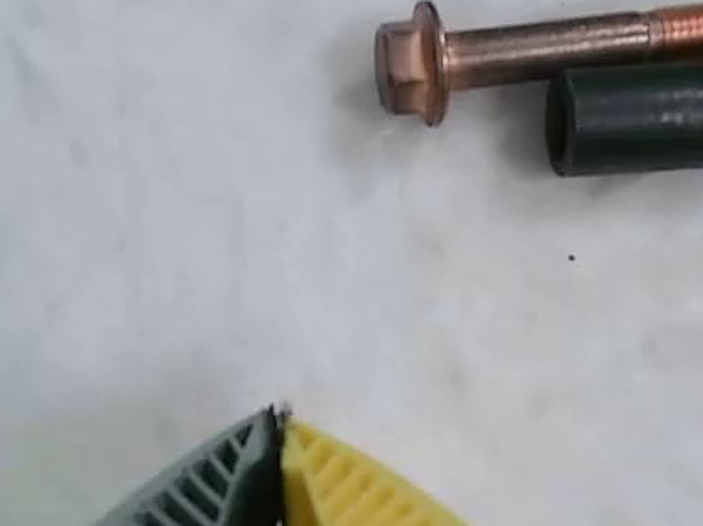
Where along the depth axis is the bolt at pixel 583,41, counting from the camera?
(A) 148 mm (B) 334 mm (C) 223 mm (D) 99 mm
A
Depth estimate for point 654,202, please.
(A) 151 mm (B) 96 mm
A
What's the camera's distance to point 587,11?
(A) 113 mm (B) 159 mm (C) 223 mm
B
Estimate how far from the lens point 277,344 is.
(A) 69 mm (B) 149 mm (C) 322 mm
B
Distance of the bolt at pixel 583,41 relative to point 277,344?
(A) 76 mm (B) 40 mm (C) 277 mm (D) 145 mm
A
